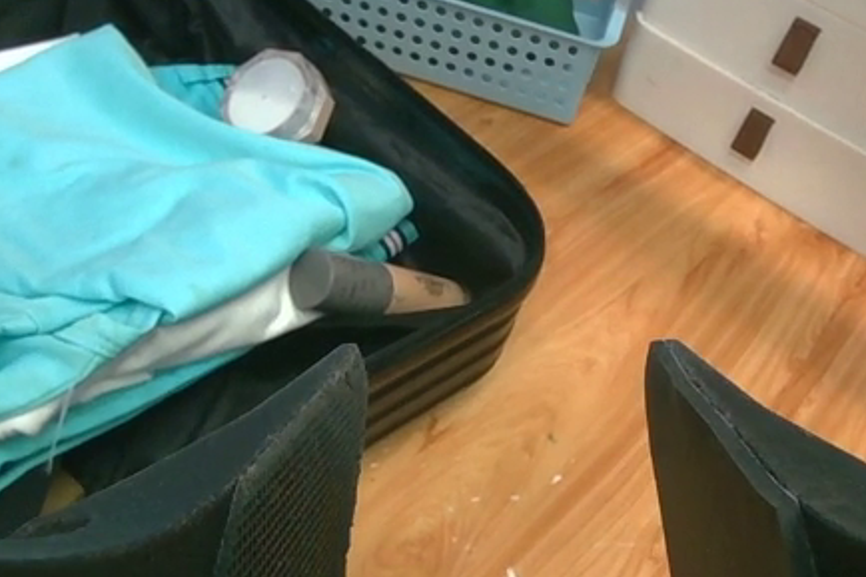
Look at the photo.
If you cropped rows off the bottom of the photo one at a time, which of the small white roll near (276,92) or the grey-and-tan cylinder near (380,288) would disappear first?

the grey-and-tan cylinder

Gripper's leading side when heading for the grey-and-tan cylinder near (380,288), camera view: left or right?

left

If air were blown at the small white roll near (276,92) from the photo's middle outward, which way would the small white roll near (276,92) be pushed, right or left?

left

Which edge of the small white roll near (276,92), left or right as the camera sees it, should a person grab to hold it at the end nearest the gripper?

right

